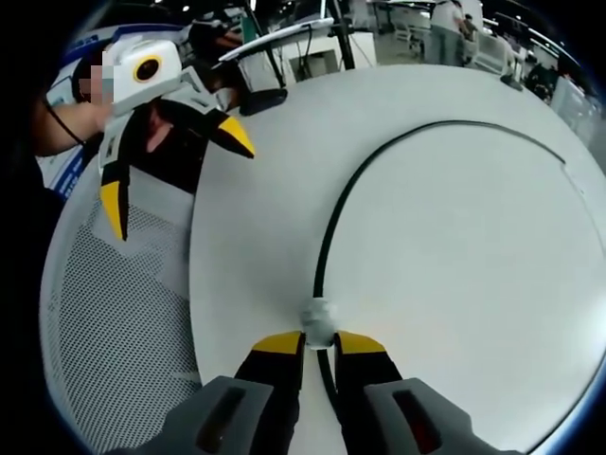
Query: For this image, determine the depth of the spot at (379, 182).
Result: 0.172 metres
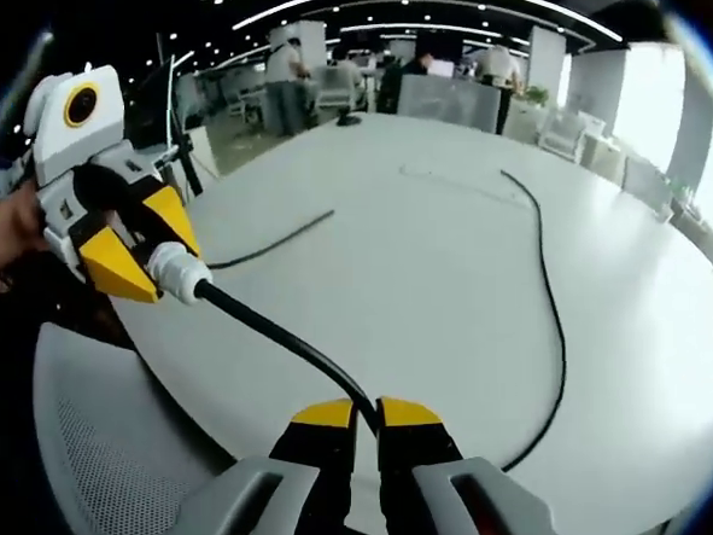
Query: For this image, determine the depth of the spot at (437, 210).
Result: 0.428 metres
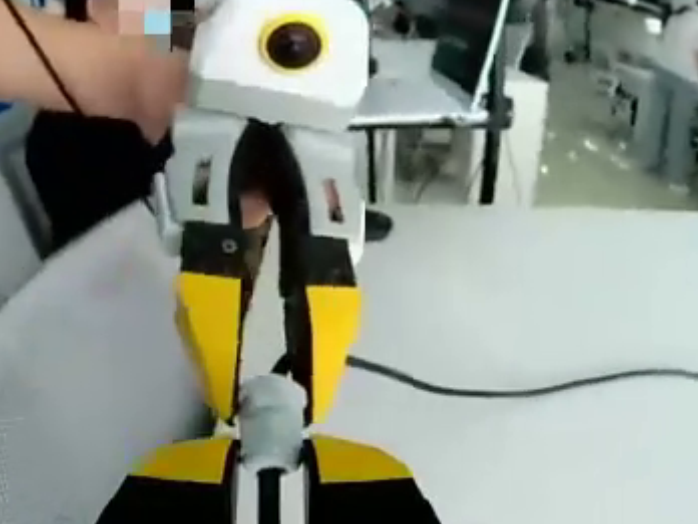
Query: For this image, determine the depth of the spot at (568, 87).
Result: 4.674 metres
